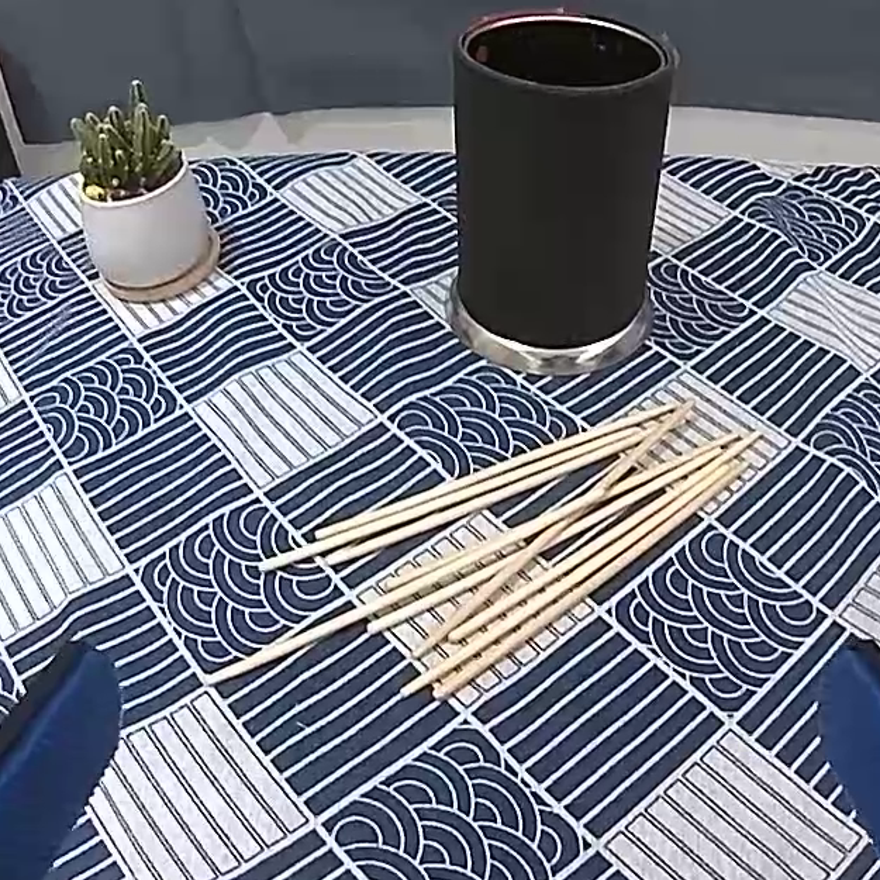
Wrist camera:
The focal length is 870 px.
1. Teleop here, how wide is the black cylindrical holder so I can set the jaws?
It measures about 100 mm.
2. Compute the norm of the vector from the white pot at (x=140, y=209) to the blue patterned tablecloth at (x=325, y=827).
Roughly 347 mm in a straight line.
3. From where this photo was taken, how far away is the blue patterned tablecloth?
Around 294 mm.
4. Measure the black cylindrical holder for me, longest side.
About 196 mm.
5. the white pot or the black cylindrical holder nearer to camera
The black cylindrical holder, I think.
